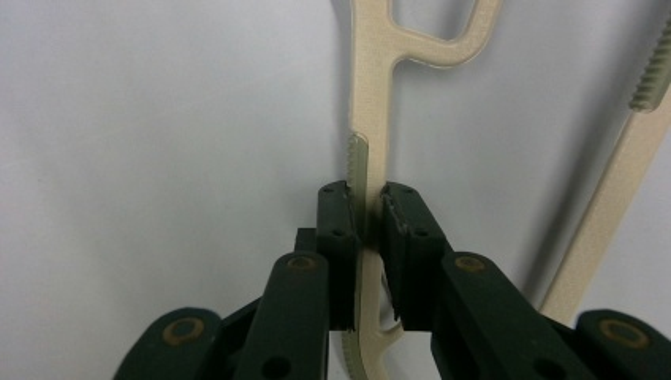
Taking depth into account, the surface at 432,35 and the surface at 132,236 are 0.108 m apart.
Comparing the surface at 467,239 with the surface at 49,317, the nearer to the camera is the surface at 467,239.
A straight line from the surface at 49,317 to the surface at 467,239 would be 0.143 m long.
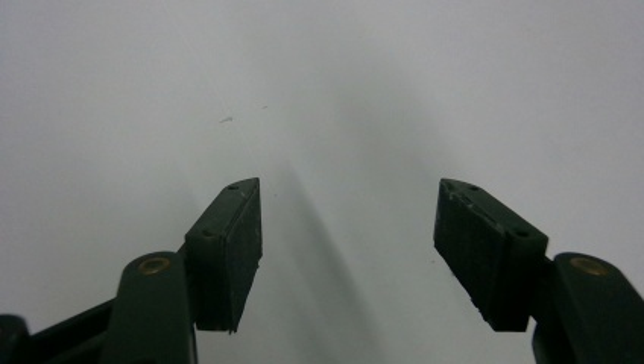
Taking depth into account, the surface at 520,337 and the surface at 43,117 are 0.251 m apart.
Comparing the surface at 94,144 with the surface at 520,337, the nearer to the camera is the surface at 94,144.
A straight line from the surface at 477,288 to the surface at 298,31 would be 0.141 m long.
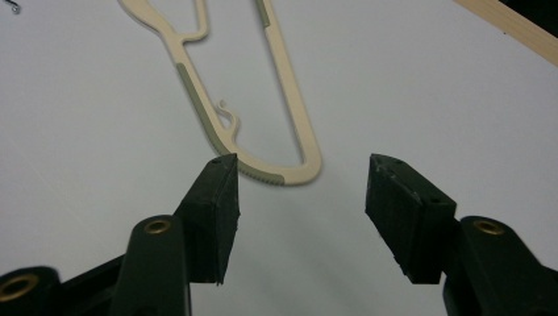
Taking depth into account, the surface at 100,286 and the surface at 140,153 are 0.139 m apart.
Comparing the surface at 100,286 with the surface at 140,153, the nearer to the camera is the surface at 100,286.
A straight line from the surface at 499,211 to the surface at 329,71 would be 0.166 m long.
